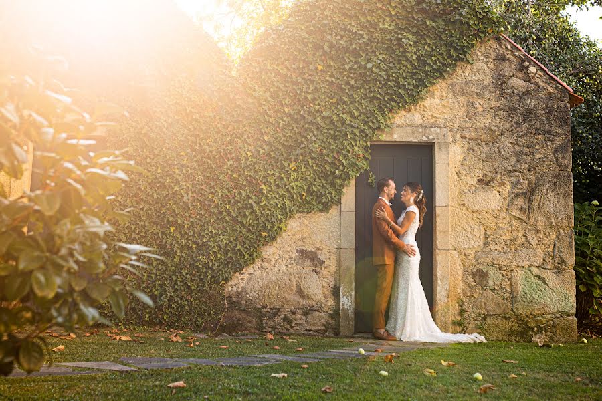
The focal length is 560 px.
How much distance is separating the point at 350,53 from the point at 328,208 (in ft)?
6.88

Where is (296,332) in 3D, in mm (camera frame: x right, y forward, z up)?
(-55, 7020, -1663)

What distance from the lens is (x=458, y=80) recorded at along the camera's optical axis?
7.46 meters

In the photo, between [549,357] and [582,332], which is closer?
[549,357]

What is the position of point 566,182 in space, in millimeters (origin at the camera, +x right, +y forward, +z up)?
(3487, 7332, 242)

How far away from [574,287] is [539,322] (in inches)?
25.3

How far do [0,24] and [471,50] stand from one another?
6544 millimetres

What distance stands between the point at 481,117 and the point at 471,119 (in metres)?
0.14

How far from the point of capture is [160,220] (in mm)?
7012

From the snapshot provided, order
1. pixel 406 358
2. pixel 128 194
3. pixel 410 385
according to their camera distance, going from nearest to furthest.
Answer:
pixel 410 385, pixel 406 358, pixel 128 194

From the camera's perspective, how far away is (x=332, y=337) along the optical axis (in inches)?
273

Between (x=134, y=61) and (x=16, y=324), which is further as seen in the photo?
(x=134, y=61)

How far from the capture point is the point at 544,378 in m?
4.27

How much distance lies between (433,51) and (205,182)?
3.47 metres

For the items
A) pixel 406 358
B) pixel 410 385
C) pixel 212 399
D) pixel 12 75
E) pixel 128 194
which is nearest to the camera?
pixel 12 75

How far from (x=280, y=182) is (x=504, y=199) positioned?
293 centimetres

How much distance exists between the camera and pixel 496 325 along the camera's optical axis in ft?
23.4

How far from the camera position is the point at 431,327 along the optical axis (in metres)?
6.89

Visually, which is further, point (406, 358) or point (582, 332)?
point (582, 332)

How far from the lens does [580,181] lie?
11500 mm

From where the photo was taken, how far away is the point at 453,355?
537 cm

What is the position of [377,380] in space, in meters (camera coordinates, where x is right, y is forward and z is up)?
(0.53, 3.88, -1.25)

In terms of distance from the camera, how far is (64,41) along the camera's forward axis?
724cm
